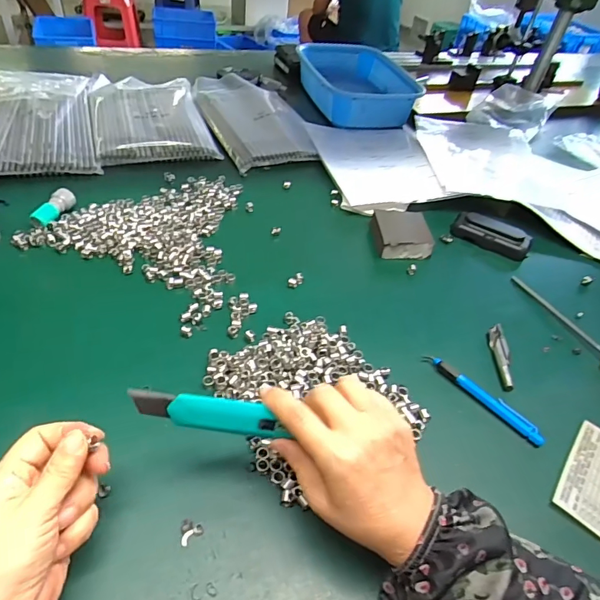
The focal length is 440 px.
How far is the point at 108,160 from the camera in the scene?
0.666 meters

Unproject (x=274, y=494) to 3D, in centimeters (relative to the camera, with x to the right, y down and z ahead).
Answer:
(-1.9, 14.9, 34.0)

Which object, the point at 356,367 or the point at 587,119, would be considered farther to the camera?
the point at 587,119

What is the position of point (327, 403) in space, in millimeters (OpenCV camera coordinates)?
(19, 69, 295)

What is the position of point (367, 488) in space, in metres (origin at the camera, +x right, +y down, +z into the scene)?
(0.041, 0.115, 0.270)

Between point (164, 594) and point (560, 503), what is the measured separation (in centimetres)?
30.8

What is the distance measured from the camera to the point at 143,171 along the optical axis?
66.9cm

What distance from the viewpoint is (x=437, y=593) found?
25.8cm

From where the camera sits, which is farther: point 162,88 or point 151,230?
point 162,88

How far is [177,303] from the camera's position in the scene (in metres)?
0.477

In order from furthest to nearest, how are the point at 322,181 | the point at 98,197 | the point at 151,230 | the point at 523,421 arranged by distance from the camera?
the point at 322,181 > the point at 98,197 > the point at 151,230 > the point at 523,421

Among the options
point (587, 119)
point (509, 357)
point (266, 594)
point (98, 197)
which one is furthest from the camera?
point (587, 119)

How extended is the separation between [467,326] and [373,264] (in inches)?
5.79

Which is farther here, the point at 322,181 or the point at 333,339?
the point at 322,181

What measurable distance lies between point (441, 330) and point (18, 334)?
44.2cm

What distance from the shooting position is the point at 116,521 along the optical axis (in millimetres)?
316

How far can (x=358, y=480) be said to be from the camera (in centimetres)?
26.8

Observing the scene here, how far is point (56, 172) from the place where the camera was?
24.76 inches

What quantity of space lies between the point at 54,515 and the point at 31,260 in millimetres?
342

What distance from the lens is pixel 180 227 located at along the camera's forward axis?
55.9 cm

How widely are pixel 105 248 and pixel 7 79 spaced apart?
500mm

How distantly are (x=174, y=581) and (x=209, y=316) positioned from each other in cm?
24.3

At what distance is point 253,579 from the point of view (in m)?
0.301
